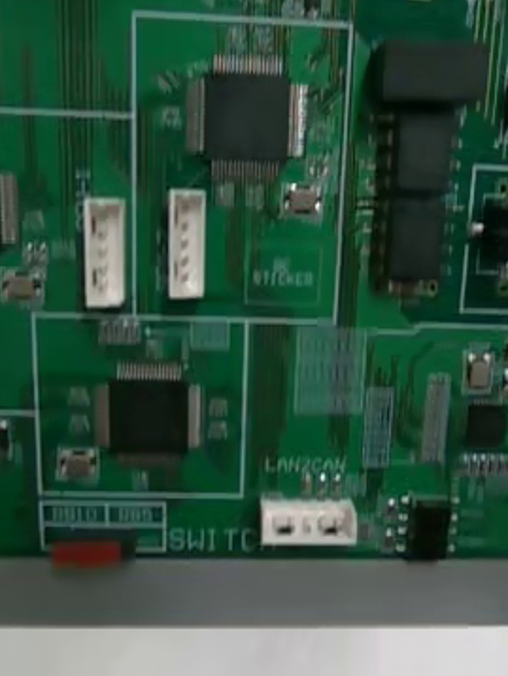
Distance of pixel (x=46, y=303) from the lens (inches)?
The depth is 3.6 in.

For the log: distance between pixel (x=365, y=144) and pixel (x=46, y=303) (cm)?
My estimate is 4.3 cm.

